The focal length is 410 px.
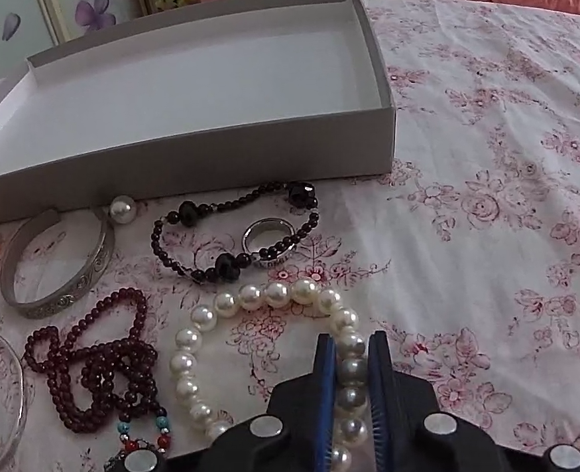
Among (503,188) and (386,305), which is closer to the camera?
(386,305)

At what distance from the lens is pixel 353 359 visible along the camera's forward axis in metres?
0.12

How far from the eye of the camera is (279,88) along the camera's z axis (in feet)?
0.79

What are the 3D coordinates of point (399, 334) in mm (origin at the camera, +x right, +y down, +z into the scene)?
(35, 33, 129)

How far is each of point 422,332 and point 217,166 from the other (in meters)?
0.11

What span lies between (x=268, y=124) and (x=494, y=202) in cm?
10.0

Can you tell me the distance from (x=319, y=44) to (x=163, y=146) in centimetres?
17.0

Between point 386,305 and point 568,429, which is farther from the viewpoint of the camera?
point 386,305

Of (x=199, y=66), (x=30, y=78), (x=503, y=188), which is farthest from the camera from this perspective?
(x=30, y=78)

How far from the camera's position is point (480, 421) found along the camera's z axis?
0.10m

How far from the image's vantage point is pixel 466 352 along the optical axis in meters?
0.12

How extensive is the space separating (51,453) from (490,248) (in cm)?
18.6

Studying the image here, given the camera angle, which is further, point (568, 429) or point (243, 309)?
point (243, 309)

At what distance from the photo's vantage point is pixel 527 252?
0.14 m

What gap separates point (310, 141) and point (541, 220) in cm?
10.3

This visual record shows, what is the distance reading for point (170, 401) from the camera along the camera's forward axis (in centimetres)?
12.6

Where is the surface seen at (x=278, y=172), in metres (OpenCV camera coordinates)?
(-0.005, -0.028, 0.177)

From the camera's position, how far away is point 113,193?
18.6 cm

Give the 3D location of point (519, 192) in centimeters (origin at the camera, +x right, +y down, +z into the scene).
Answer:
(10.1, -2.0, 16.1)

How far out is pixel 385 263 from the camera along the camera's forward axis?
14.8cm

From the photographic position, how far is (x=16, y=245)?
187 millimetres

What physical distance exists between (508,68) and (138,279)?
26.2 cm

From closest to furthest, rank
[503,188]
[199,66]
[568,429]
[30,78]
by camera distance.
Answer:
[568,429] → [503,188] → [199,66] → [30,78]
